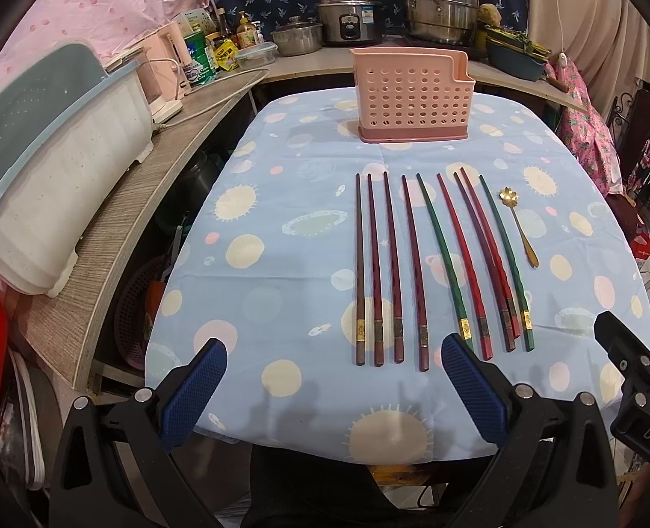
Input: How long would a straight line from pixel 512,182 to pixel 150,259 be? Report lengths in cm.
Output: 79.5 cm.
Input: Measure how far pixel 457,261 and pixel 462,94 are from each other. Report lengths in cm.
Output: 27.1 cm.
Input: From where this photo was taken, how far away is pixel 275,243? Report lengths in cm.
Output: 29.2 cm.
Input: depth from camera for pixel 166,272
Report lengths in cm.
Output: 56.8 cm.
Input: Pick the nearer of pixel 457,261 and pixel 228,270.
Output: Pixel 457,261.
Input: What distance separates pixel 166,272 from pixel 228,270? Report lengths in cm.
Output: 40.4 cm.
